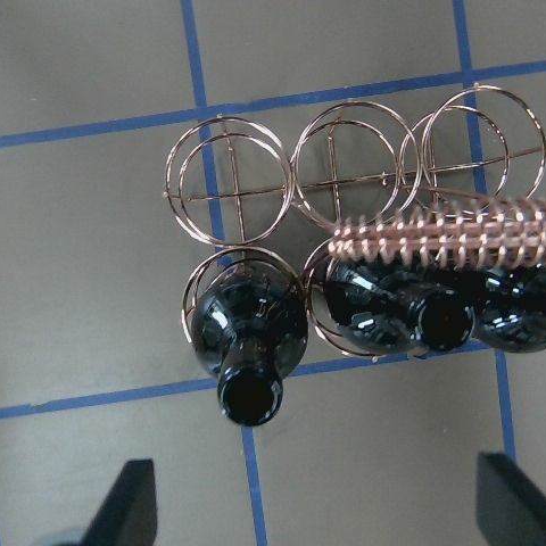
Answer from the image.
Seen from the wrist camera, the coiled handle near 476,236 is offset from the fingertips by 46 millimetres to the right.
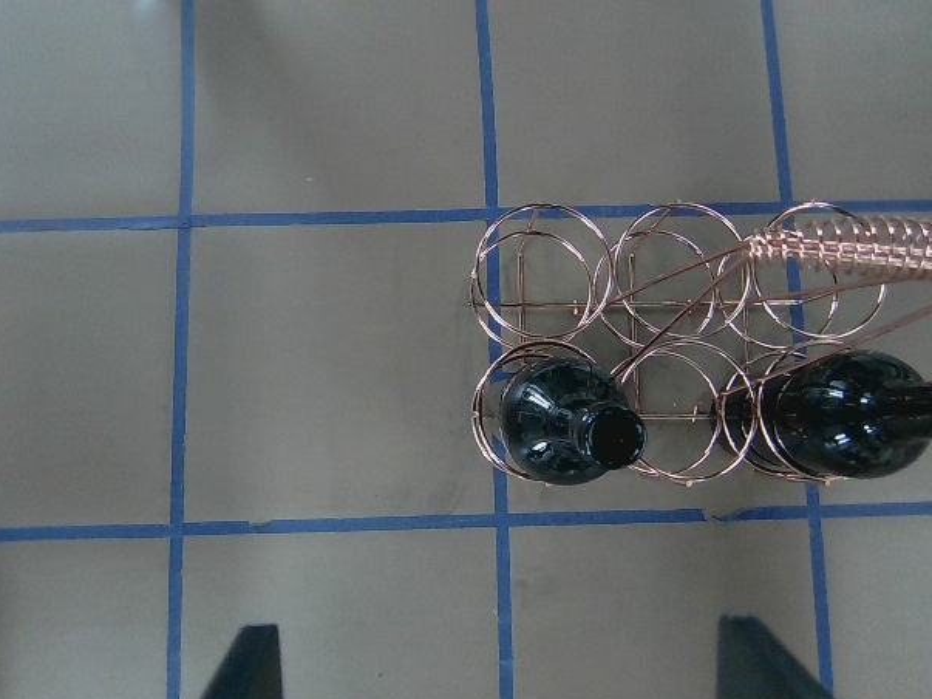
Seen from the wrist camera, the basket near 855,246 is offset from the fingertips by 125 millimetres to the right.
